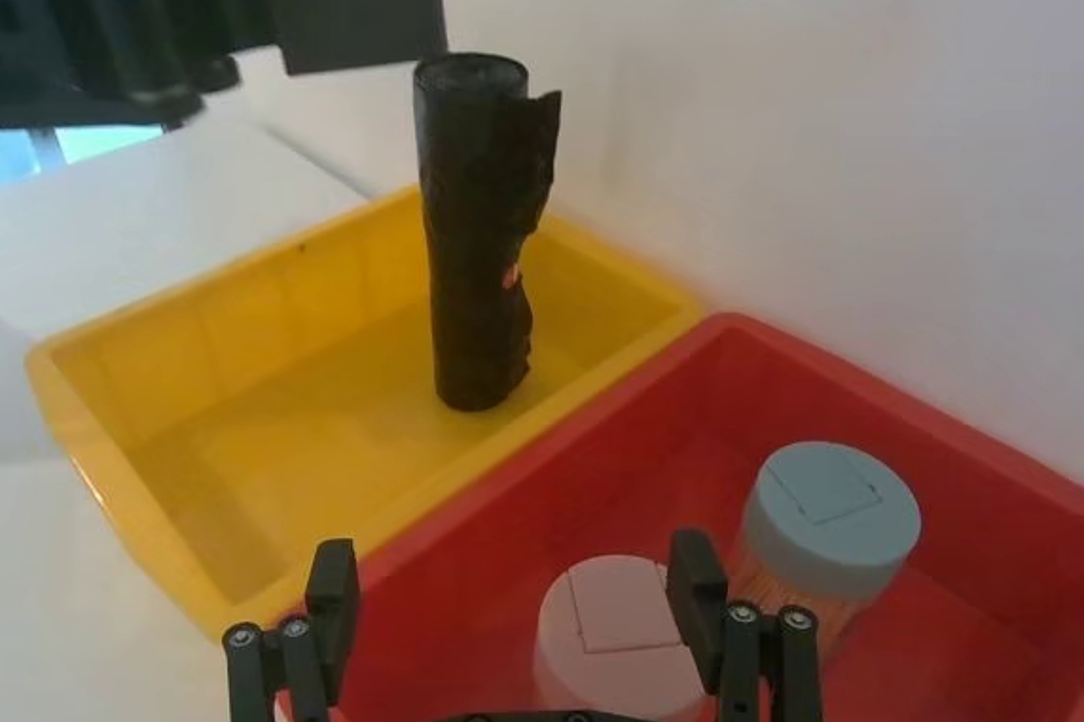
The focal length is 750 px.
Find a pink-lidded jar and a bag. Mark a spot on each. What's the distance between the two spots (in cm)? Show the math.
Pink-lidded jar: at (614, 624), depth ≈ 20.4 cm
Bag: at (478, 224), depth ≈ 29.7 cm
Difference in the image plane ≈ 13.5 cm
Depth difference = 29.7 - 20.4 = 9.3 cm
Straight-line distance = sqrt(difference in the image plane^2 + depth difference^2) = sqrt(13.5^2 + 9.3^2) = 16.4 cm
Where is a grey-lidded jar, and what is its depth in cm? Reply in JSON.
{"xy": [832, 510], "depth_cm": 23.0}
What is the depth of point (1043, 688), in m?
0.26
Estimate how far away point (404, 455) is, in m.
0.35
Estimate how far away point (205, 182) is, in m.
0.55
